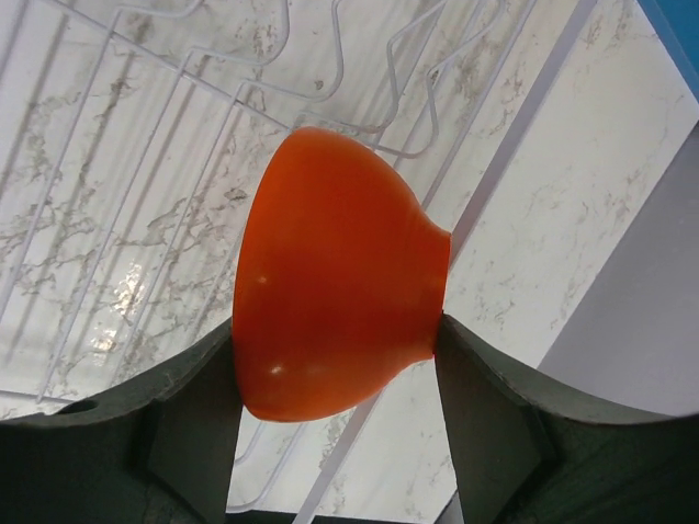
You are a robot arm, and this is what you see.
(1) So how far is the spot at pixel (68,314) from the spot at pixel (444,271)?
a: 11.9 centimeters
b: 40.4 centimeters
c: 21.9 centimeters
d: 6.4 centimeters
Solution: c
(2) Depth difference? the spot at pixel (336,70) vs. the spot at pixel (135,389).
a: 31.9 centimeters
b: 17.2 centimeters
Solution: b
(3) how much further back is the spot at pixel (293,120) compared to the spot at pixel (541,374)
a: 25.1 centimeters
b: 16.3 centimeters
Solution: b
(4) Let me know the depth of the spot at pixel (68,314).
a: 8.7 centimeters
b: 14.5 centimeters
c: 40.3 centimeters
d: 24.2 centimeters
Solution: d
